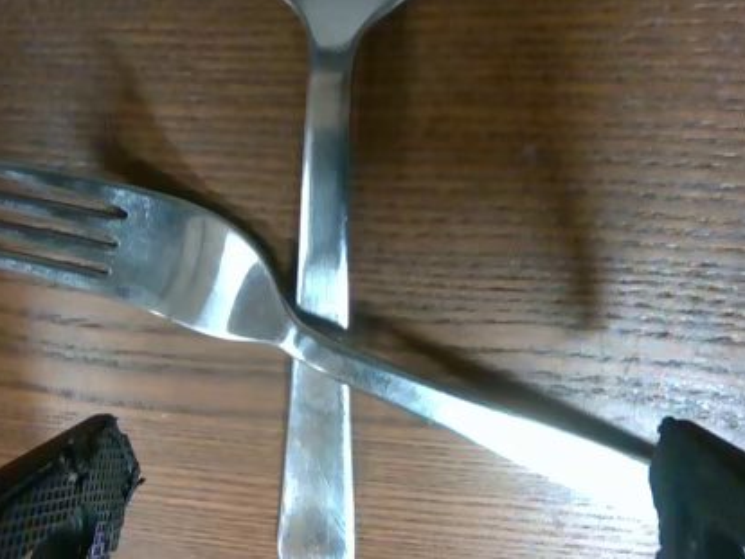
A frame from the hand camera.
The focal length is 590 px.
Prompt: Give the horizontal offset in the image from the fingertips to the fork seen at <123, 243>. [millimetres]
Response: 56 left

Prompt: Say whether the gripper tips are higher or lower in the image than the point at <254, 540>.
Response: higher

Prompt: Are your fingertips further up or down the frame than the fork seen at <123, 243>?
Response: down

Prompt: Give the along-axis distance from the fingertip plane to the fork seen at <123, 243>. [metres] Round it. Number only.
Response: 0.04

